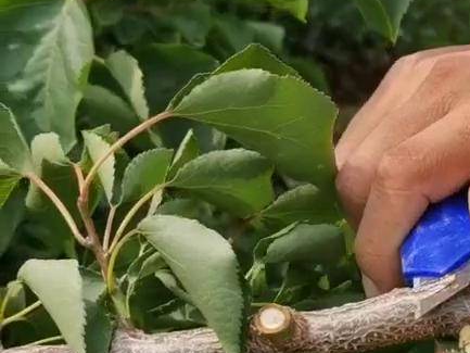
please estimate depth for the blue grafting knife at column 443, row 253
51.6 cm
